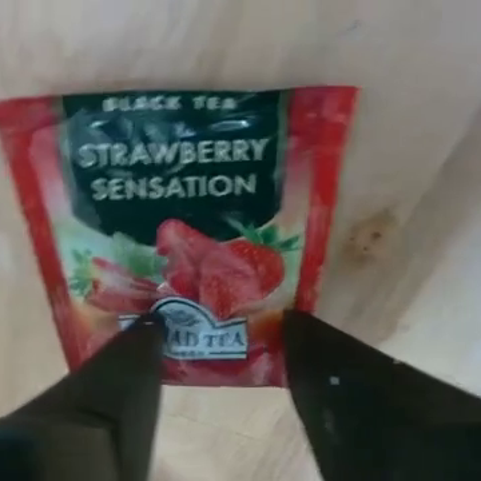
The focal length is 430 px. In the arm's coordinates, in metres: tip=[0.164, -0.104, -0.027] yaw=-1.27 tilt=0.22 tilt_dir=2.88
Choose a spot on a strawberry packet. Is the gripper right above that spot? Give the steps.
Strawberry packet: at (178, 219)
Where the gripper would land: (221, 320)
Offset right in the image: about -0.010 m
Offset up in the image: about 0.031 m
Image right, in the arm's axes = (cos(yaw), sin(yaw)) = (cos(-1.27), sin(-1.27)) = (0.296, -0.955)
Image up, in the arm's axes = (-sin(yaw), cos(yaw)) = (0.955, 0.296)
Move = offset right * image right + offset up * image up = -0.010 * (0.296, -0.955) + 0.031 * (0.955, 0.296) = (0.027, 0.019) m
Target = tip + move = (0.164, -0.104) + (0.027, 0.019) = (0.191, -0.085) m
Length of the move = sqrt(0.027^2 + 0.019^2) = 0.033 m
Lined up (within 0.02 m)? 0.033 >= 0.02, so no
